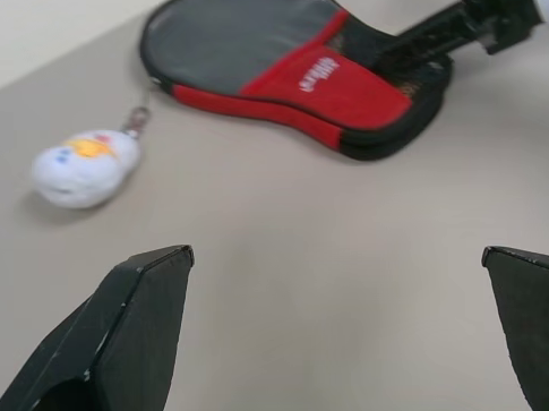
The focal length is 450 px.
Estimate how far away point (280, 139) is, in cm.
31.9
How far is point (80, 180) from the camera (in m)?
0.275
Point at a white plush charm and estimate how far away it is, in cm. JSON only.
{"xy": [78, 174], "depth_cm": 27.5}
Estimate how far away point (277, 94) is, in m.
0.322
